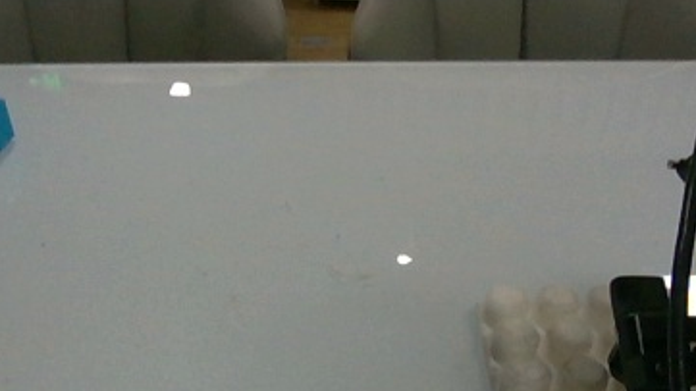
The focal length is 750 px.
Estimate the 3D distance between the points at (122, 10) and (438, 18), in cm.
43.4
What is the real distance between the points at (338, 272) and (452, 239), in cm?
8.4
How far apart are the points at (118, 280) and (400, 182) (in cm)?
23.8
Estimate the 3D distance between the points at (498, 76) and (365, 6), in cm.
21.6
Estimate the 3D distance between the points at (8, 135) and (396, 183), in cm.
34.9
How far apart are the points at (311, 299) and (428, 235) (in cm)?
10.4
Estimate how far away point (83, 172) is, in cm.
73.4
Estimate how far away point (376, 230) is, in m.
0.574
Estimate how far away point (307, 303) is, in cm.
46.8
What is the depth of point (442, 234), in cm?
52.9
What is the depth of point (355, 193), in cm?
60.2
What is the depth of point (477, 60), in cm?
93.8
